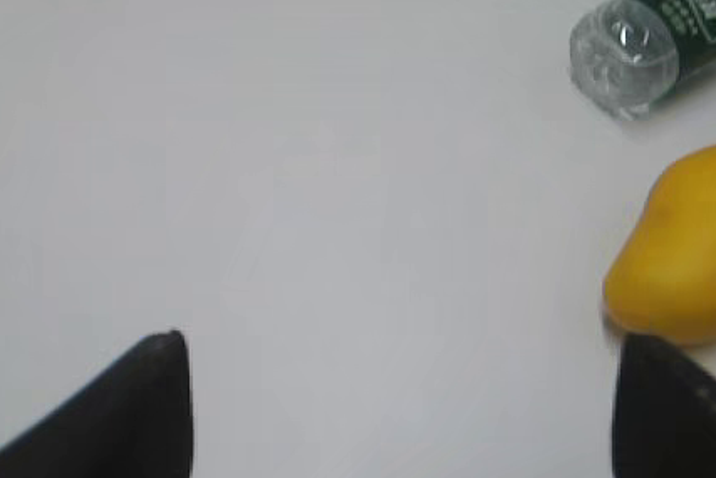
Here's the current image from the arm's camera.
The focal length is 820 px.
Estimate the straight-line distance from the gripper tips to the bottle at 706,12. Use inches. About 14.1 inches
